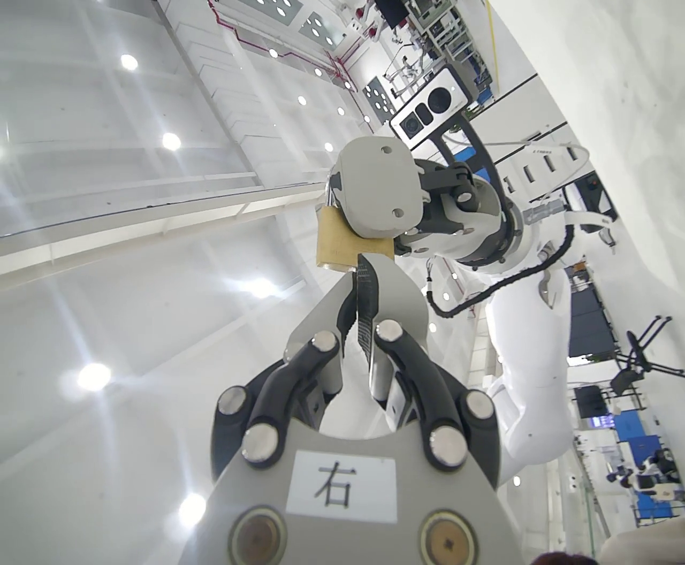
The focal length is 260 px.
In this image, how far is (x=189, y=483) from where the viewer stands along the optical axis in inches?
84.05

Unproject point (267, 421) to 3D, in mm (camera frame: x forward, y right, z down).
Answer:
(65, -22, 39)

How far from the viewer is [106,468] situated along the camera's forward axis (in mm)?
1793

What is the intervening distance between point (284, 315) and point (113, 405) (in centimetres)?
197.3

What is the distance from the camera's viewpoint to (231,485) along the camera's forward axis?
5.4 centimetres

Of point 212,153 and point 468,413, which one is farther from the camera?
point 212,153

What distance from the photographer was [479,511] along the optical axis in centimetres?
5.0

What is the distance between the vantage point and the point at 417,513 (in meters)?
0.05

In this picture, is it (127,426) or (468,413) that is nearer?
(468,413)

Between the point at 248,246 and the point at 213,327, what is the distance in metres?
1.21

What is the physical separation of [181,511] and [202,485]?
238 millimetres

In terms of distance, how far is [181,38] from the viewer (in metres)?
3.91

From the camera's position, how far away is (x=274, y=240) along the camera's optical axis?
3.89 meters

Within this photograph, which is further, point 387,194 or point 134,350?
point 134,350

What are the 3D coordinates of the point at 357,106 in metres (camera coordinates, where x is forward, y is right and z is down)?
(6.683, 0.172, -4.346)

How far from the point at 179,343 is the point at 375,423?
110.58 inches

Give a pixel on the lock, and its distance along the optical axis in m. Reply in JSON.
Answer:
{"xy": [335, 245], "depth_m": 0.145}

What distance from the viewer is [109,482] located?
69.43 inches
